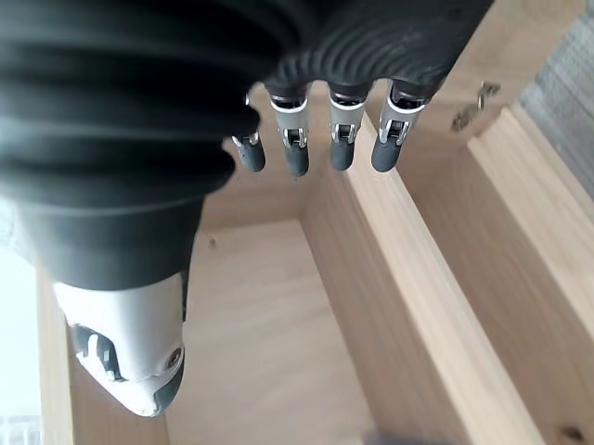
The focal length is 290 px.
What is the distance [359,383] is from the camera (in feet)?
1.889

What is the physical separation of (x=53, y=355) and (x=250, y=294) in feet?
1.345

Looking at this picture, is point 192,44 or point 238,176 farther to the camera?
point 238,176

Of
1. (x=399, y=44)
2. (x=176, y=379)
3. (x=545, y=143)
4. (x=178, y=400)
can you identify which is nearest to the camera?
(x=399, y=44)

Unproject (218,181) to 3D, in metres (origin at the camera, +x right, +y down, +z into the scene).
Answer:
(-0.016, -0.013, 0.071)

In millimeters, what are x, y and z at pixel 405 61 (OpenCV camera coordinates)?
(33, -48, 80)

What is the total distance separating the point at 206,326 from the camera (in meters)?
0.540

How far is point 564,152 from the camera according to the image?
56.7cm

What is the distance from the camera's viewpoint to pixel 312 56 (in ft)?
0.240

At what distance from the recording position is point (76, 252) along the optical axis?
2.55 inches

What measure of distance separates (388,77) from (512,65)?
63.2 centimetres

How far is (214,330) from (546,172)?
26.94 inches

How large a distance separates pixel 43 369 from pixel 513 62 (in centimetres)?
76.6

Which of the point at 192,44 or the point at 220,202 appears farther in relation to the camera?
the point at 220,202

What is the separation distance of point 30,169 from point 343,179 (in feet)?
1.554

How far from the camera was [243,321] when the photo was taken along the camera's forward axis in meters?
0.566

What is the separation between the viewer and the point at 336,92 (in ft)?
0.366

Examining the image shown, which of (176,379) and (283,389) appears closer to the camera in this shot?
(176,379)

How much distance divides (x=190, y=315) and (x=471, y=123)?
0.677 meters

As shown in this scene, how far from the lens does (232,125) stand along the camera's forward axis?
2.54 inches

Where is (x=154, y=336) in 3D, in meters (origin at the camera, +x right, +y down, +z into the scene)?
(-0.036, 0.028, 0.081)

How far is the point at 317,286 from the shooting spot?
65.2cm

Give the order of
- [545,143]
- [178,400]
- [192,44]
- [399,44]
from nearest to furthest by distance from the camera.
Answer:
[192,44]
[399,44]
[178,400]
[545,143]
